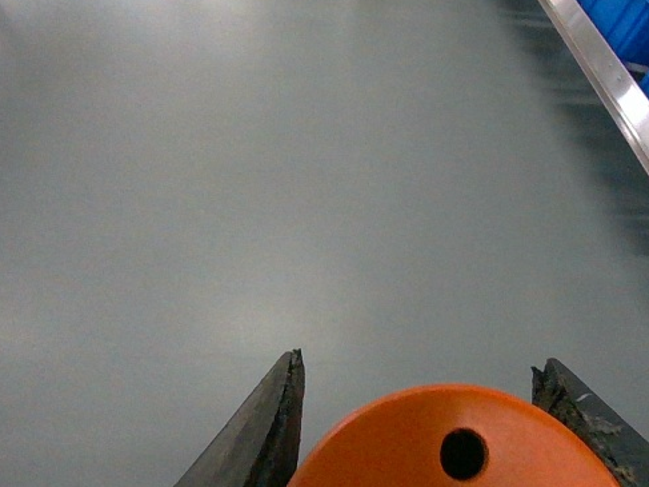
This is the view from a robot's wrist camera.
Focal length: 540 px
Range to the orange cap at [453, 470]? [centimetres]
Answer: 6.7 cm
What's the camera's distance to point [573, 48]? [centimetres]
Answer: 152.1 cm
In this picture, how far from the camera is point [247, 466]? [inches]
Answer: 2.6 in
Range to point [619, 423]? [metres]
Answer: 0.072 m
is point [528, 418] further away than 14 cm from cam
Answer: no
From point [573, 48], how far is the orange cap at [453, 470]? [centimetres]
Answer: 173.9 cm
